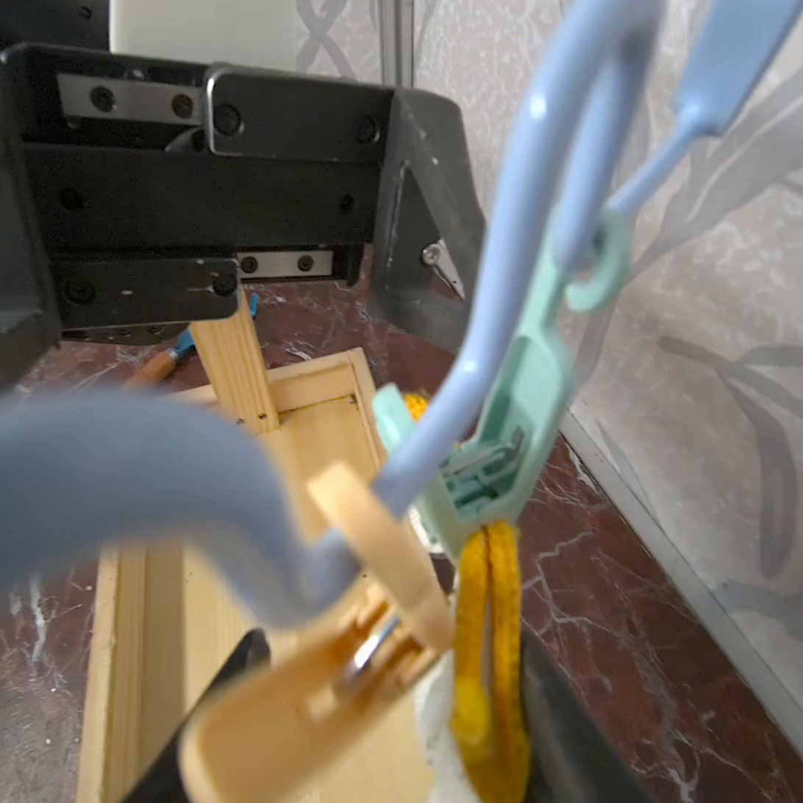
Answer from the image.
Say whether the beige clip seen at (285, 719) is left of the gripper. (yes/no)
yes
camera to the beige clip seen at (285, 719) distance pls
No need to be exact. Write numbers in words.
six centimetres
